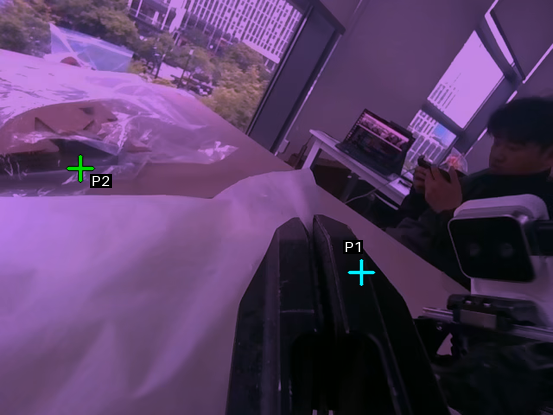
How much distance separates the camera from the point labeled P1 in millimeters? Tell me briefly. Depth: 69mm.
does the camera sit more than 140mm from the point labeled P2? Yes
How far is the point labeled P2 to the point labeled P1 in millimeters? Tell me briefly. Best guess: 319mm.
